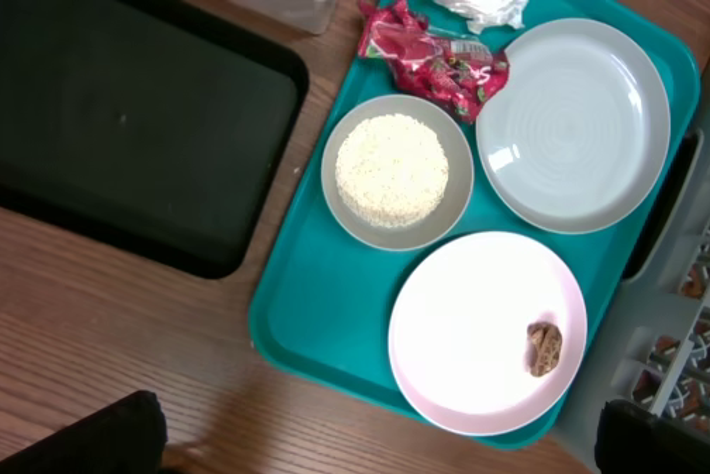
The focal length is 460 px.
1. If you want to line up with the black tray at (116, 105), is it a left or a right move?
My answer: left.
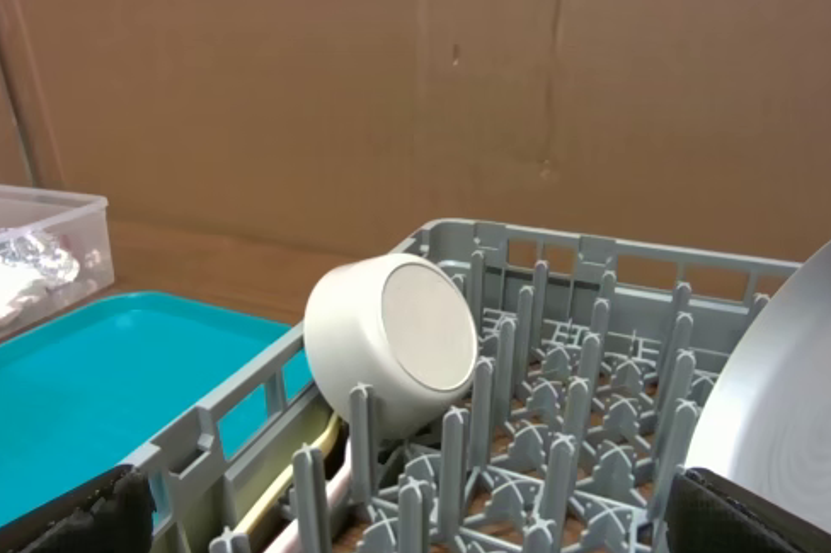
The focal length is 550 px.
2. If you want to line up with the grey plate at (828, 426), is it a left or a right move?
My answer: right.
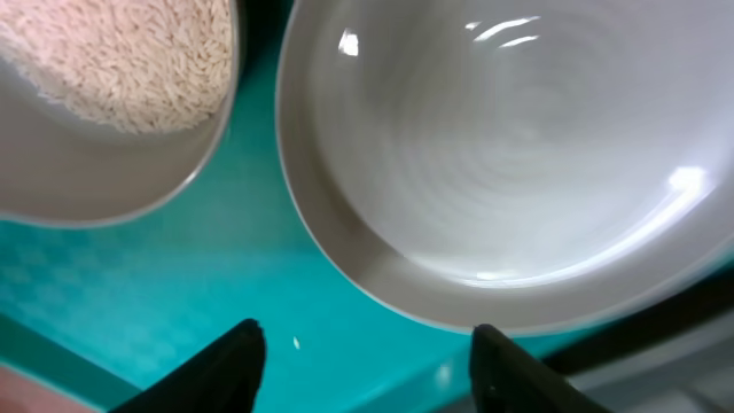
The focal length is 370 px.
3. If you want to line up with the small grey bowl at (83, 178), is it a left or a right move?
My answer: left.
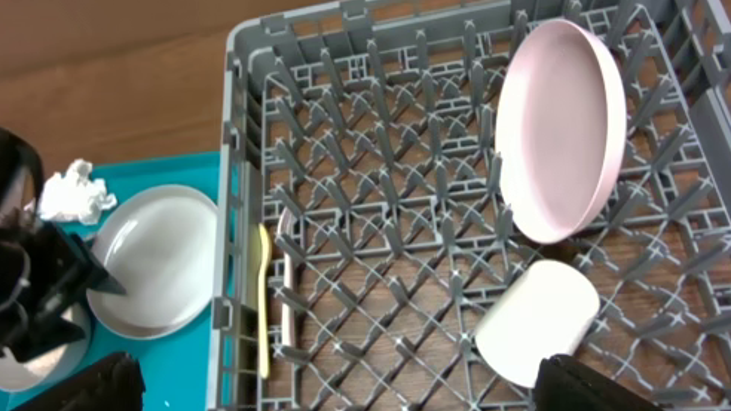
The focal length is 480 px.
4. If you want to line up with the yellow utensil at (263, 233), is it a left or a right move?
My answer: left.
